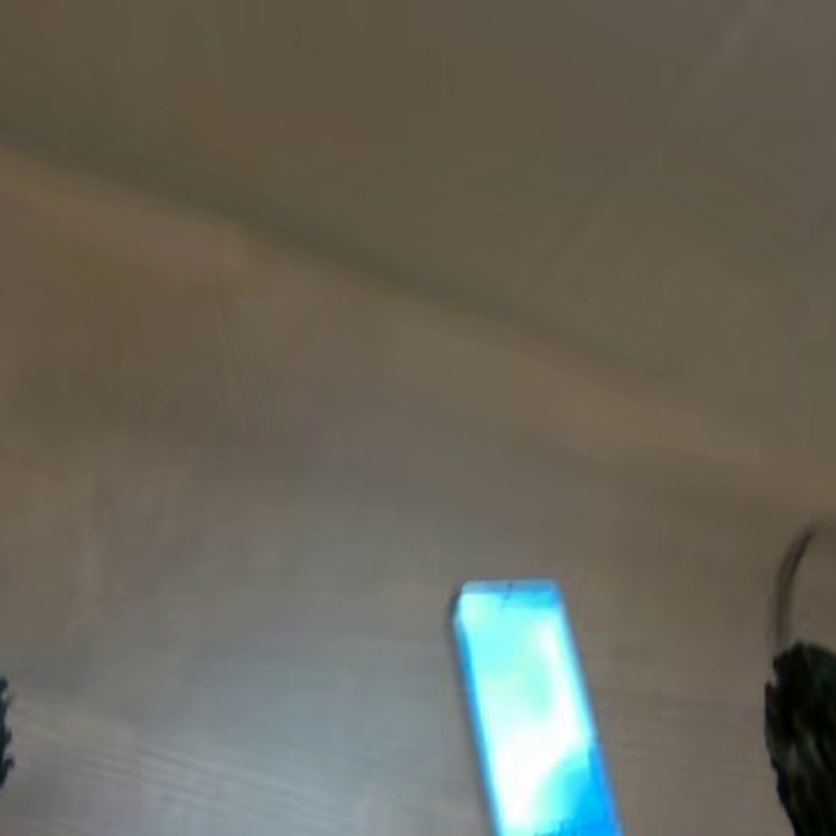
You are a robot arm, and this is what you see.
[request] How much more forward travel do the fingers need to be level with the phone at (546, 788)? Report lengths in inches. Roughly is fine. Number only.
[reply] 9
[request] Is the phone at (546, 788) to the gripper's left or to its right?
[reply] right
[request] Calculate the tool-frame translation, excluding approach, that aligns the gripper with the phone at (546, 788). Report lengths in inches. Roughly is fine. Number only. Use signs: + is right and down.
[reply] 4, 12
